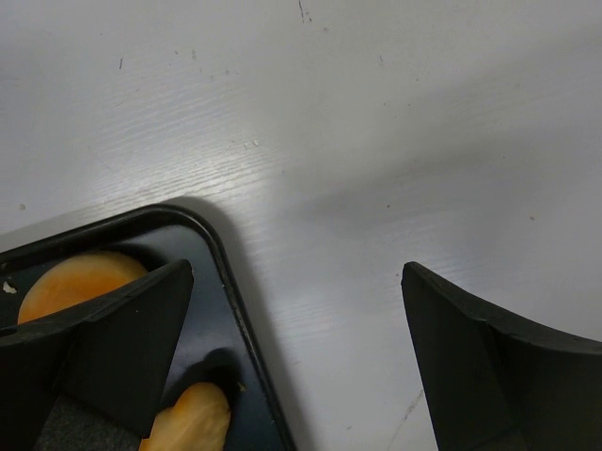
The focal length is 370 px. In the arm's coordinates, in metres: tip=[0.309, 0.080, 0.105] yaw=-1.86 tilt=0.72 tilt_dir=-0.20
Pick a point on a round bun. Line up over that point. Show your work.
Round bun: pixel (82, 277)
Where the gripper would land: (312, 230)
Error right in the picture ≈ -0.135 m
Error up in the picture ≈ -0.023 m
Picture right, in the arm's axes = (cos(yaw), sin(yaw)) = (cos(-1.86), sin(-1.86)) = (-0.285, -0.958)
Picture up, in the arm's axes = (-sin(yaw), cos(yaw)) = (0.958, -0.285)
Move = error right × picture right + error up × picture up = -0.135 × (-0.285, -0.958) + (-0.023) × (0.958, -0.285) = (0.016, 0.136) m
Goal = tip + move = (0.309, 0.080) + (0.016, 0.136) = (0.325, 0.216) m
Length of the move = √(0.016² + 0.136²) = 0.137 m
Lined up already (within 0.02 m)? 0.137 ≥ 0.02, so no
